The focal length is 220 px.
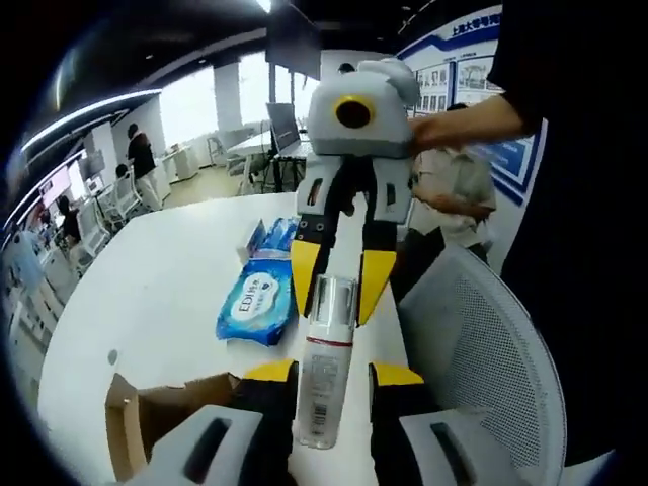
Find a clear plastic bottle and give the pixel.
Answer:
(324, 380)

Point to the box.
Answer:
(152, 415)

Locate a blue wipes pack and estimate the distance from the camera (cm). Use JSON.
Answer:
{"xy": [258, 299], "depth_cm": 33.3}

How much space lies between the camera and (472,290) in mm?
246

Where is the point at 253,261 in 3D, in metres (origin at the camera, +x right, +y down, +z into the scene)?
(-0.159, -0.005, 0.401)

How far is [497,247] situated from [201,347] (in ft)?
4.74

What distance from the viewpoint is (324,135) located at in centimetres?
13.5

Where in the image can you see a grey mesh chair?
(486, 349)

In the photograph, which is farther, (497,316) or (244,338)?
(244,338)

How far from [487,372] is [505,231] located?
1345 mm

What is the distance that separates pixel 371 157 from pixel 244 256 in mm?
341

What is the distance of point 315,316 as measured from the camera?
12.4 cm

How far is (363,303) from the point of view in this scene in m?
0.12

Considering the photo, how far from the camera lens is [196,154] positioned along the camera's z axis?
3282 millimetres

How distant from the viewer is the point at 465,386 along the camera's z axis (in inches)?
8.30

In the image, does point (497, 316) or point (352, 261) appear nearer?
point (497, 316)

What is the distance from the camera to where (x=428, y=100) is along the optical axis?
78.36 inches

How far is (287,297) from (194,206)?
0.68 meters

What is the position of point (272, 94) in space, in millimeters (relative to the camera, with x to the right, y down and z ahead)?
(-282, -777, 721)

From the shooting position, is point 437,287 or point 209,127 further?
point 209,127

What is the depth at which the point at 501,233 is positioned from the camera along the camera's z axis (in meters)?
1.08
